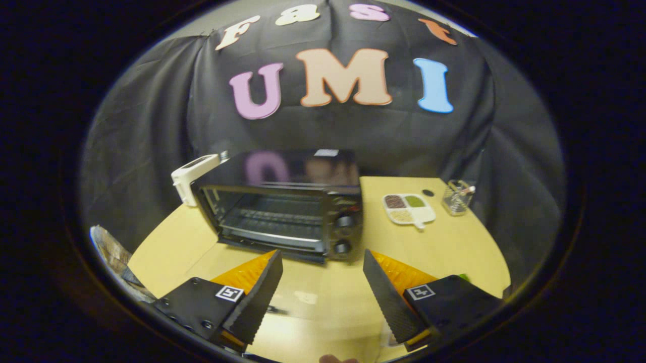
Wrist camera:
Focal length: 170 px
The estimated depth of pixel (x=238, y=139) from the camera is 68.4 cm.
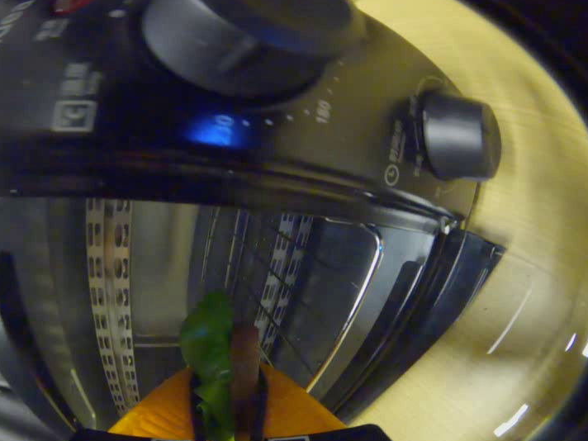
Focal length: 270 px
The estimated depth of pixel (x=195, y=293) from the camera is 23.2 cm.
